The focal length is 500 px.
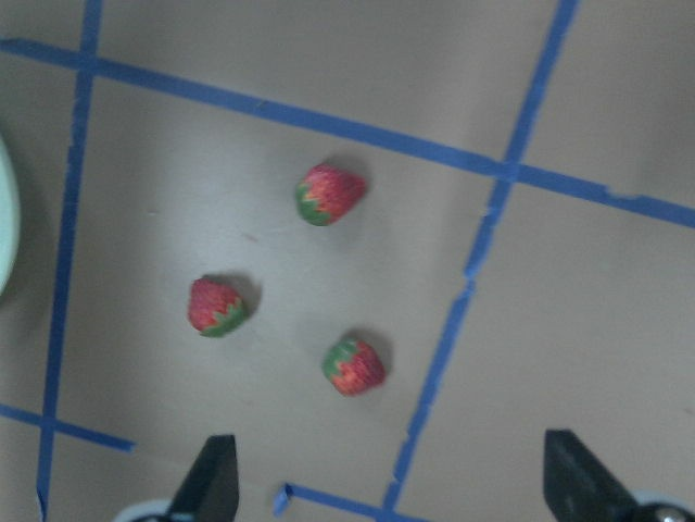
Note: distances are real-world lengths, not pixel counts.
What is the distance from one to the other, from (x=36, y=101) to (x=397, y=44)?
20.4 cm

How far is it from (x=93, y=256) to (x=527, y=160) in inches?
10.09

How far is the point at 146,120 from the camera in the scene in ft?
0.92

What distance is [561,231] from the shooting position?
10.85 inches

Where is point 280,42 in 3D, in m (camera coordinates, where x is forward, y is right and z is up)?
(0.263, -0.036, 0.115)

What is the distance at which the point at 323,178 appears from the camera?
25.6 centimetres

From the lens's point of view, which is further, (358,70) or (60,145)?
(60,145)

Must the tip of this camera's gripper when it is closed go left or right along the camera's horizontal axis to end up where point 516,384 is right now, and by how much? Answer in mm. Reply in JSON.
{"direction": "right", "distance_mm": 88}

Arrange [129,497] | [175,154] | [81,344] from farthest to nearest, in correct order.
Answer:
[129,497]
[81,344]
[175,154]

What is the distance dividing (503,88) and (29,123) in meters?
0.26

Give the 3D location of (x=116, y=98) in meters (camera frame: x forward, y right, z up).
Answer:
(0.278, -0.128, 0.091)

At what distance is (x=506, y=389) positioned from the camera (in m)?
0.30

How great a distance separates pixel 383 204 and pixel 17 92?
21.5 cm

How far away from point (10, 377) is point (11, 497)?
10.0 centimetres

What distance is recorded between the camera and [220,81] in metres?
0.27

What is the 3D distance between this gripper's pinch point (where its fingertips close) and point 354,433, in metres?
0.17

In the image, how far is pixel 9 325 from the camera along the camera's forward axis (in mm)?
322

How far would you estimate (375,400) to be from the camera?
31.4 centimetres

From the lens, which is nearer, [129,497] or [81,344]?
[81,344]

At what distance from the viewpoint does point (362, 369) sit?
0.28 metres

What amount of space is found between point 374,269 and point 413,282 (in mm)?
24

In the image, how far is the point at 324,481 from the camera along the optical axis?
33.3 centimetres

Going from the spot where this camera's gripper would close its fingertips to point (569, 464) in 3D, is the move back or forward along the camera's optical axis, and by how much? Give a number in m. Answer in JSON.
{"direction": "back", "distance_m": 0.032}

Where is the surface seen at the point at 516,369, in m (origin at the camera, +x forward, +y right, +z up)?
(0.299, 0.099, -0.063)

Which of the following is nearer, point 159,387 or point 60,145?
point 60,145

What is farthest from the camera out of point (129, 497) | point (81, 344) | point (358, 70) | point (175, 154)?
point (129, 497)

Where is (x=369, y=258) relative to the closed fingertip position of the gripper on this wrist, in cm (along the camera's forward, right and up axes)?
(12.9, 0.0, 6.0)
